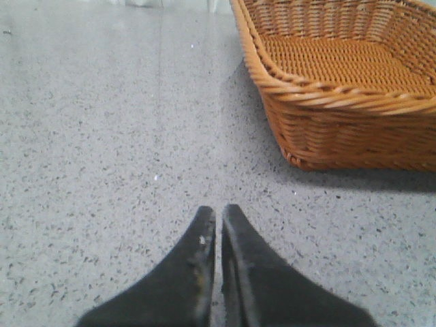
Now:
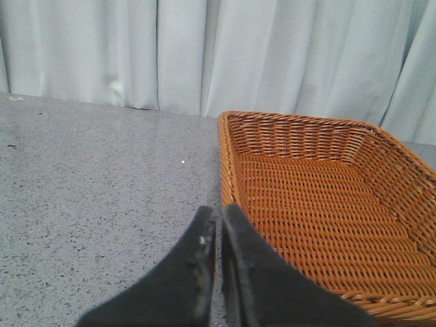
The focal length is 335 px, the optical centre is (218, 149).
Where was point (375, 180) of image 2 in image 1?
[404, 52]
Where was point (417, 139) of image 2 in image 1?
out of view
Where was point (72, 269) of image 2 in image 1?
[82, 123]
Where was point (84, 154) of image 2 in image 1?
[85, 40]
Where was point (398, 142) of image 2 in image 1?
[432, 6]
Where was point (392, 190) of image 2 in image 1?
[425, 56]
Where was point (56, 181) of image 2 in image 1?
[57, 59]
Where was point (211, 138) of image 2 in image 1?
[221, 29]
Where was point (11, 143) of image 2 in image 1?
[7, 32]
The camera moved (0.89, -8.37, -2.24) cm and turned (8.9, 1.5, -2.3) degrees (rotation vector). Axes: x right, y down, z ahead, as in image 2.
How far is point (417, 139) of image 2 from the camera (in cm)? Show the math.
Match in image 1: out of view, so can't triangulate
Estimated depth ≈ 67.3 cm
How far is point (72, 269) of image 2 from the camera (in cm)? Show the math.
Match in image 1: (82, 123)
Lens distortion: small
With the camera's turn undone = (82, 123) rotated by (-8.9, -1.5, 2.3) degrees = (72, 169)
Shift in y = 169 - 269 = -100 px
Pixels from centre = 169 - 149 = 20 px
Depth = (focal length · move down - pixels from centre · move ahead) / shift = (335 · (-8.37) - 20 · (-2.24)) / (-100) = (-2803.95 - (-44.8)) / (-100) = -2759.15 / (-100) = 27.6 cm
